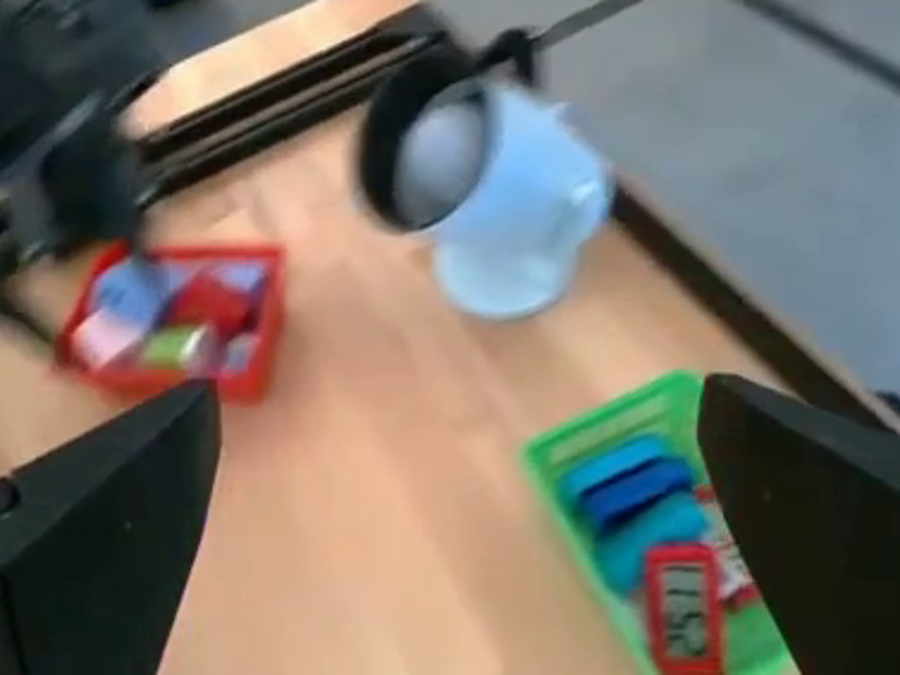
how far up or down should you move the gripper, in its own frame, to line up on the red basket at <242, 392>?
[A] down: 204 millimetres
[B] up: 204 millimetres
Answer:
[A]
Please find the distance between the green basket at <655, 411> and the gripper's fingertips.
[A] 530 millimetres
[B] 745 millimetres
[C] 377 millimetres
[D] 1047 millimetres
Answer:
[C]
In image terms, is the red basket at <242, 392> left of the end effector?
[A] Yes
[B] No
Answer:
[A]
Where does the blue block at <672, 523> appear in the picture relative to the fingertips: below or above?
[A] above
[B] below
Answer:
[B]
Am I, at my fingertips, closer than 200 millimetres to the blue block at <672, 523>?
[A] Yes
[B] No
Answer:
[B]
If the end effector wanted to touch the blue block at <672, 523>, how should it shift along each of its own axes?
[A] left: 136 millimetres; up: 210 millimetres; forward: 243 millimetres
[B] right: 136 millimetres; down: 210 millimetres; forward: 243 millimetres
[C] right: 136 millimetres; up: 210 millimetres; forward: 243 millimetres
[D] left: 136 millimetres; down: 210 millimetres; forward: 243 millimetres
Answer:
[B]
